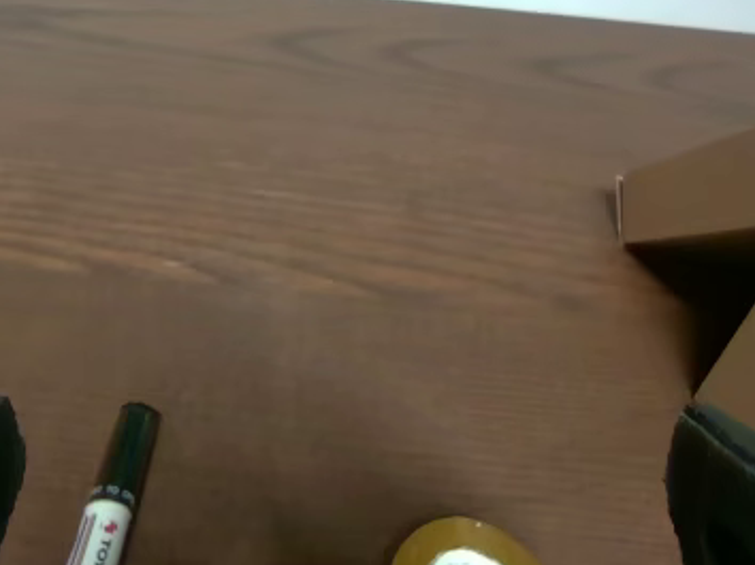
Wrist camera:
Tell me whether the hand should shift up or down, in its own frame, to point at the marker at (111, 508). Down.
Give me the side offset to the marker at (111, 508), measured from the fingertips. Left: 0.073 m.
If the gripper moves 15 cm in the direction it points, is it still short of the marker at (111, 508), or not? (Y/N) N.
